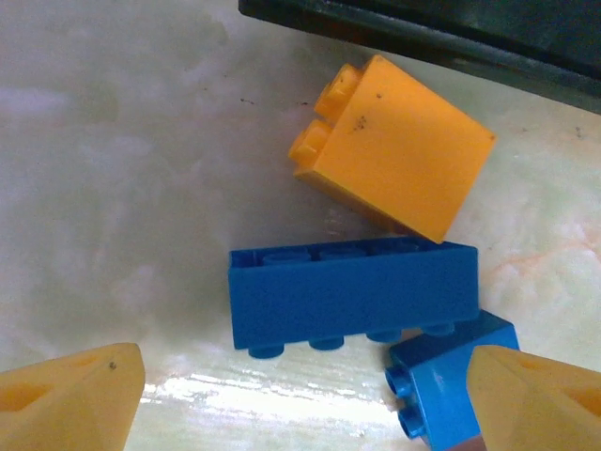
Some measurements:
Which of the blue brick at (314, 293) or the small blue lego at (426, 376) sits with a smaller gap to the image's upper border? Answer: the blue brick
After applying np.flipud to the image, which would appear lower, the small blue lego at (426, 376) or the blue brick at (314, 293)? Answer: the blue brick
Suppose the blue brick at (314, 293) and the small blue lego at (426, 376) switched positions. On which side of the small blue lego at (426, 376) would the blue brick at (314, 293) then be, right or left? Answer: right
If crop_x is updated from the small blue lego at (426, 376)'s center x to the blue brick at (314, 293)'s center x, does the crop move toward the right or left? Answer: left
